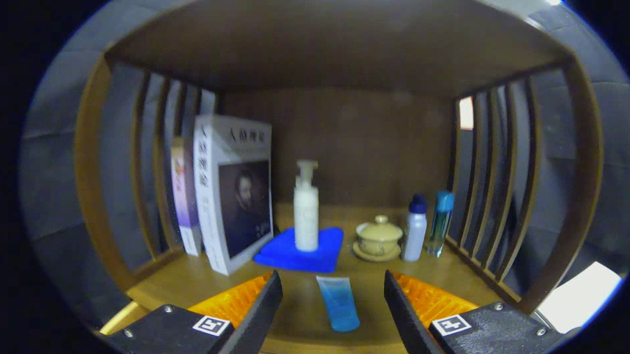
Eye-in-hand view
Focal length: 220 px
closest to lens, the blue cloth @ (x=298, y=257) or the blue tube @ (x=338, y=303)	blue tube
farther target (the brown wooden shelf roof @ (x=333, y=29), the point at (x=382, y=152))	point at (x=382, y=152)
depth order the countertop @ (x=306, y=327) vs the point at (x=347, y=176) - farther	point at (x=347, y=176)
distance the blue cloth @ (x=298, y=257) to the brown wooden shelf roof @ (x=333, y=29) (centimetres)	36.5
